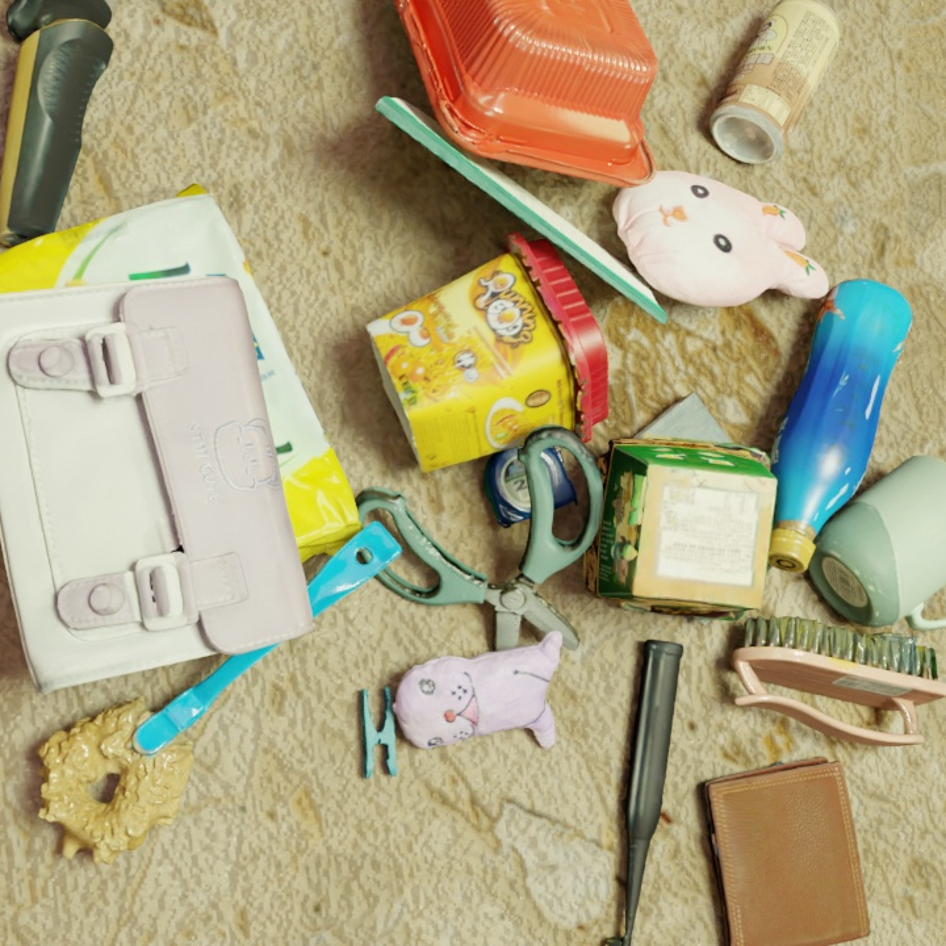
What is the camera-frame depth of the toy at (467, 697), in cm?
75.3
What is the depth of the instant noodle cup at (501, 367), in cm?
74.7
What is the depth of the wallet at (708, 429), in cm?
82.1
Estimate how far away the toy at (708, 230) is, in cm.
84.2
